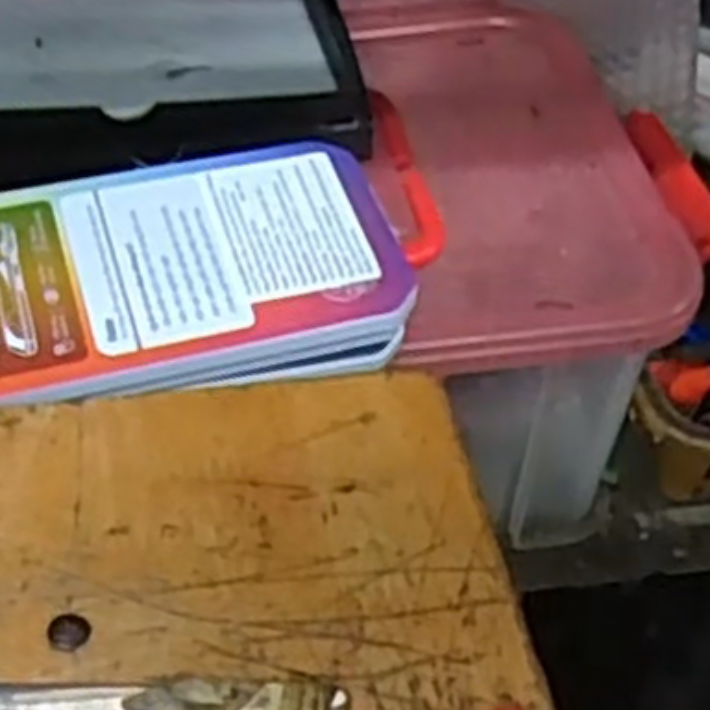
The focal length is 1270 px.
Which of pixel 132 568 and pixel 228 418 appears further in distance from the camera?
pixel 228 418

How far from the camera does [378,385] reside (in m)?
0.390

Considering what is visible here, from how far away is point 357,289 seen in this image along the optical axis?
0.430 metres

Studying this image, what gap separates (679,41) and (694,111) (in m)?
0.048

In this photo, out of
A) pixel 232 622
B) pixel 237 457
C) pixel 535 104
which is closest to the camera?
pixel 232 622

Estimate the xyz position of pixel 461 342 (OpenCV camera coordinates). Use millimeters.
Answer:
(37, -4, 450)

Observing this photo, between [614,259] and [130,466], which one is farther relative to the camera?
[614,259]

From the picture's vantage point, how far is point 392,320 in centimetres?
42.8

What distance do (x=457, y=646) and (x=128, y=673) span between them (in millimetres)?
84

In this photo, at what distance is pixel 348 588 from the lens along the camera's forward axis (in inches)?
13.31

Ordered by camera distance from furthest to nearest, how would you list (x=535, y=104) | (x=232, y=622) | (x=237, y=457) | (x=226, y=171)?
(x=535, y=104) > (x=226, y=171) > (x=237, y=457) > (x=232, y=622)

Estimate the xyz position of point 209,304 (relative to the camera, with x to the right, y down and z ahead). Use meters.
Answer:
(-0.048, -0.017, 0.422)

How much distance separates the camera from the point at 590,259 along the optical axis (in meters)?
0.488

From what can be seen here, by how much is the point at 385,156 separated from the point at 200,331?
13.9 centimetres

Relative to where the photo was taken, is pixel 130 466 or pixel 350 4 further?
pixel 350 4

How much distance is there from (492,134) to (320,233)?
0.124 meters

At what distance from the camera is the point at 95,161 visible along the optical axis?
0.474 meters

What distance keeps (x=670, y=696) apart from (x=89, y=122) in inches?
22.75

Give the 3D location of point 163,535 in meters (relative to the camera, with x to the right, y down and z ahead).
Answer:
(-0.052, 0.049, 0.345)

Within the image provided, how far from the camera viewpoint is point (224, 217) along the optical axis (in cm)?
44.8

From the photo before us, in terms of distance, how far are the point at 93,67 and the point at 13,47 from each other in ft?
0.109

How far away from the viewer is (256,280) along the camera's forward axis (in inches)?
16.93

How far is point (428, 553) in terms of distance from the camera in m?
0.348
